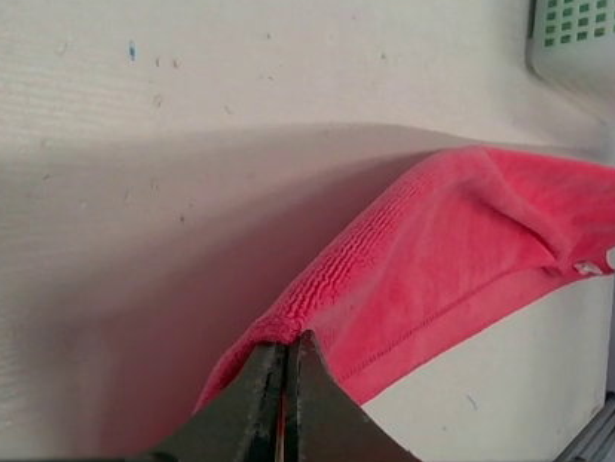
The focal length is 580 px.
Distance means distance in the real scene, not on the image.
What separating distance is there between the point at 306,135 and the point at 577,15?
0.282 meters

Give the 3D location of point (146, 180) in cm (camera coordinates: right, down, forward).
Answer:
(-5.9, -1.9, 21.4)

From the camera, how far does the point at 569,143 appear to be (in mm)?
572

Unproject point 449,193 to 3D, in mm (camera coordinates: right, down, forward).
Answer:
(87, -23, 354)

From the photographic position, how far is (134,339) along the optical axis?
21.6 cm

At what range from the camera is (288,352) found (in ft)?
0.400

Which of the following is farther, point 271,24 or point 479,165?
point 479,165

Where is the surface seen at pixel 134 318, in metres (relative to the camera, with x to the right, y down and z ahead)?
(-0.064, 0.032, 0.215)

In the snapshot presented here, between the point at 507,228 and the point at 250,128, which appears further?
the point at 507,228

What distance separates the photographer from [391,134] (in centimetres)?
33.3

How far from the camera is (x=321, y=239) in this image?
0.960 ft

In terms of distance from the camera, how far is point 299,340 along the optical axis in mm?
129

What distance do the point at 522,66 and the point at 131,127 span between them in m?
0.366

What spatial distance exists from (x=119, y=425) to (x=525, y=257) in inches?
13.84

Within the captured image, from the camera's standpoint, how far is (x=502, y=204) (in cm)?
40.4

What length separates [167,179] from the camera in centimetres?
22.1

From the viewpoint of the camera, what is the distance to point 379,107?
32.1 centimetres

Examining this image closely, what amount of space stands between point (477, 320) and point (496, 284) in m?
0.034

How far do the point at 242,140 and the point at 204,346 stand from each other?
0.088 metres

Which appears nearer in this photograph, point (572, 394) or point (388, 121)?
point (388, 121)

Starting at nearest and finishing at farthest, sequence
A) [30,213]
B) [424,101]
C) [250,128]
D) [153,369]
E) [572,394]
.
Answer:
[30,213] < [153,369] < [250,128] < [424,101] < [572,394]

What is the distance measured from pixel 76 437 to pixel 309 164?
154 millimetres

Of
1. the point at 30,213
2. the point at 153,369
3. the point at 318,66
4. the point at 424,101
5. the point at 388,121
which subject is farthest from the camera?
the point at 424,101
